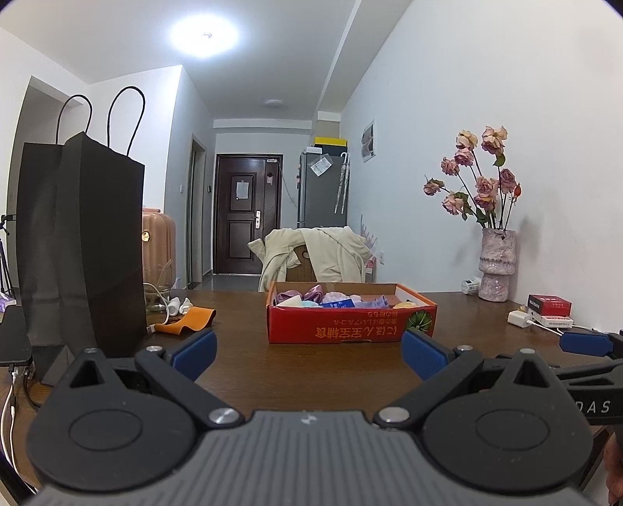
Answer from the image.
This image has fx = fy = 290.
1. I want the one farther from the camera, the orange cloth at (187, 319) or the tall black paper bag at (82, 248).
the orange cloth
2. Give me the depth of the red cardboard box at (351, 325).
about 50.7 centimetres
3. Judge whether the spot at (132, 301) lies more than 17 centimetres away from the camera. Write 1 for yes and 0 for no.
1
